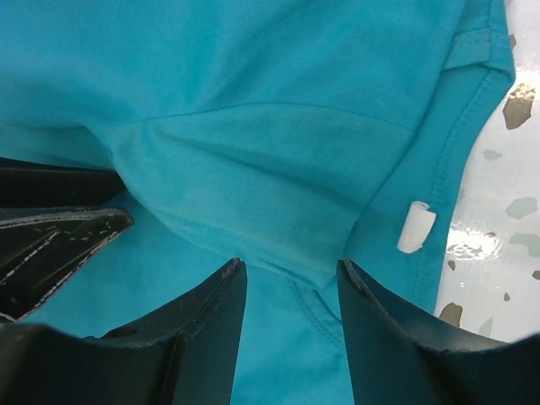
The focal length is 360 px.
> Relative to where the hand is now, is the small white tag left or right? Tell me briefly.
Right, no doubt.
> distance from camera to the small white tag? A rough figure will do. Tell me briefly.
Maybe 185 millimetres.
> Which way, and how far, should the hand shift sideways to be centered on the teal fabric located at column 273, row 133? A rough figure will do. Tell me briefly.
9 millimetres to the left or so.
